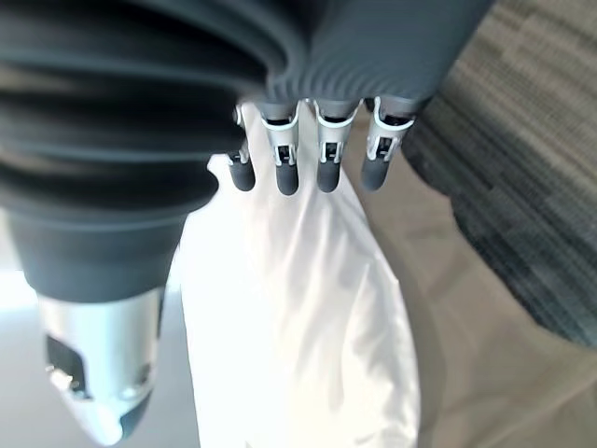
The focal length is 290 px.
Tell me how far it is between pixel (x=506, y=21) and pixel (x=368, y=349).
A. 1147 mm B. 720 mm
B
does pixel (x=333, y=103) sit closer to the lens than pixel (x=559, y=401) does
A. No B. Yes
B
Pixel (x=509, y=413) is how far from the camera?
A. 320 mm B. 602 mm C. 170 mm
A
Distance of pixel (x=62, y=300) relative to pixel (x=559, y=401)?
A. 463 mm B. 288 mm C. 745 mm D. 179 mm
A
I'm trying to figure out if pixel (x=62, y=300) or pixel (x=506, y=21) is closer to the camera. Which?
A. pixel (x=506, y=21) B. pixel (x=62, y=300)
B
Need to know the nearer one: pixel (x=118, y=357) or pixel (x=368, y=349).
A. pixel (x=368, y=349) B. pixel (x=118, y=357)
B
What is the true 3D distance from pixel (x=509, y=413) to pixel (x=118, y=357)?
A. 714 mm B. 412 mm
B
